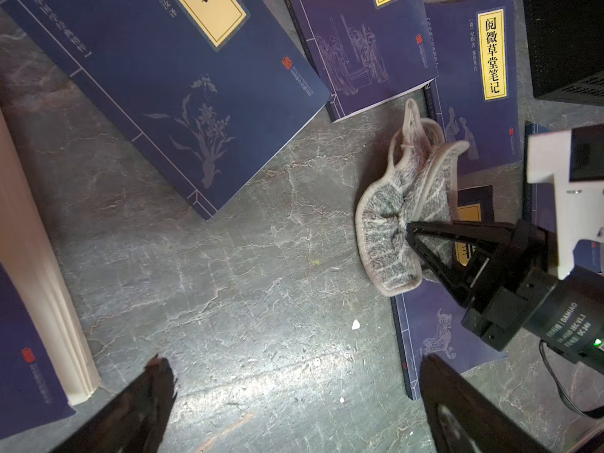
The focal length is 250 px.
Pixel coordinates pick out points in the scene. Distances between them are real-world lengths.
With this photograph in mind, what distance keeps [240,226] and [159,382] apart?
131 millimetres

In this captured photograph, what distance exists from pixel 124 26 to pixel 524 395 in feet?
1.841

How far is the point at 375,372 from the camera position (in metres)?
0.252

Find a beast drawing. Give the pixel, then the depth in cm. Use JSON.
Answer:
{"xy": [442, 333], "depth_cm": 27.6}

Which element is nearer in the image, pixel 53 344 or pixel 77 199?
pixel 53 344

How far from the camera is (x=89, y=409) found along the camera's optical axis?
0.162 m

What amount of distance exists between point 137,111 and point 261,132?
0.278ft

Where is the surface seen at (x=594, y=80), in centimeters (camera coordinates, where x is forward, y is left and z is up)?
(34.9, -39.3, 18.3)

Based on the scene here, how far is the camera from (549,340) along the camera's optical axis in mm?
186

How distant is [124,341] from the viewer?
17.2 cm

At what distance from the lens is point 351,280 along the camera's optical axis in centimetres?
24.5

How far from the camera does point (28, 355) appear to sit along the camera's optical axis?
0.129 metres

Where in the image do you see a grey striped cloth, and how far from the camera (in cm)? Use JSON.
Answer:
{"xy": [389, 231], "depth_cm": 24.3}

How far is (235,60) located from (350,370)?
10.39 inches

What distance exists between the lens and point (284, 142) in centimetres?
19.9

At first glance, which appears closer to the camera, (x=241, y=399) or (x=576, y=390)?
(x=241, y=399)

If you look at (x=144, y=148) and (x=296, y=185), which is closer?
(x=144, y=148)

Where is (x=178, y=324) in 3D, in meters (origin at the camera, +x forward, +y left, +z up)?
(0.186, 0.091, -0.067)

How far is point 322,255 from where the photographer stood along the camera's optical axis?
23.4 centimetres
